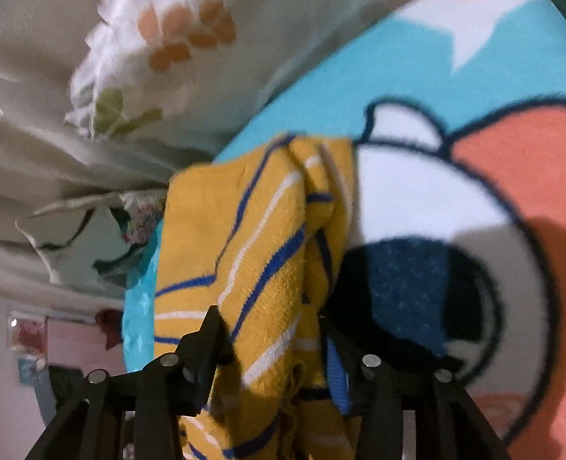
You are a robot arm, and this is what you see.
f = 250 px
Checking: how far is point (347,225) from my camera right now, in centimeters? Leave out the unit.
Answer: 13.2
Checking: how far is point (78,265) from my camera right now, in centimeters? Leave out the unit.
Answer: 38.5
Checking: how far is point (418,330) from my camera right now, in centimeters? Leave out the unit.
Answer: 9.6
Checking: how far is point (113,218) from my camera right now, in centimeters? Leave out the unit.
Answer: 37.0
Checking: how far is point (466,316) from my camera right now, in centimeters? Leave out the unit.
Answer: 8.2
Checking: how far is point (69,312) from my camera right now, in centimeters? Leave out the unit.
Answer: 116.1
